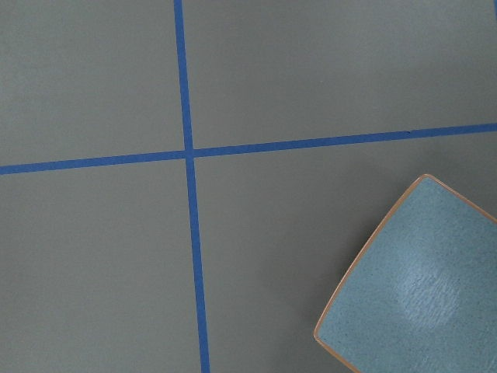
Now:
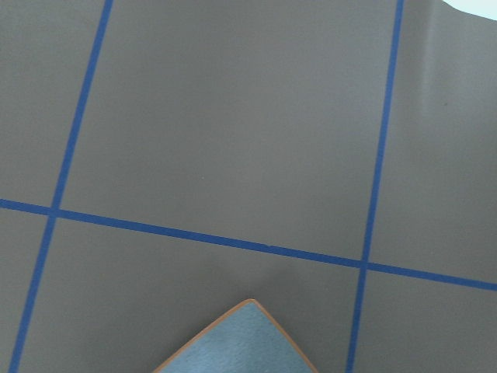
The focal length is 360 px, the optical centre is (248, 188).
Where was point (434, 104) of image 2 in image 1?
out of view
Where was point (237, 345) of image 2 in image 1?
[419, 228]
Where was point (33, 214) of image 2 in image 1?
[171, 160]
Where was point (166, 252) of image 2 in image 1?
[309, 164]
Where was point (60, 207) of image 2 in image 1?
[194, 148]
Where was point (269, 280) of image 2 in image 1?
[420, 165]
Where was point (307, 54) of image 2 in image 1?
out of view
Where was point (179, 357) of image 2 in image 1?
[368, 250]
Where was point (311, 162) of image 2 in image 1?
[427, 33]
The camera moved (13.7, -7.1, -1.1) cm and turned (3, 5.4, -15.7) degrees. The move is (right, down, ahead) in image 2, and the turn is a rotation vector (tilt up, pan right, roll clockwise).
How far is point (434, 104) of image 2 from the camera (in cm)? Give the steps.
Match in image 1: out of view, so can't triangulate
Depth by eye ≈ 52.5 cm
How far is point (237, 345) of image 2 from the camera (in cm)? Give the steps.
Match in image 1: (419, 228)
Lens distortion: small
With the camera's turn undone = (419, 228) rotated by (-3, -5.4, 15.7) degrees = (362, 284)
Shift in x = 362 - 237 = 125 px
Pixels from centre = 362 - 248 = 114 px
Depth = (focal length × move right - pixels from centre × move ahead) / shift = (360 × 13.7 - 114 × (-1.1)) / 125 = (4932 - (-125.4)) / 125 = 5057.4 / 125 = 40.5 cm
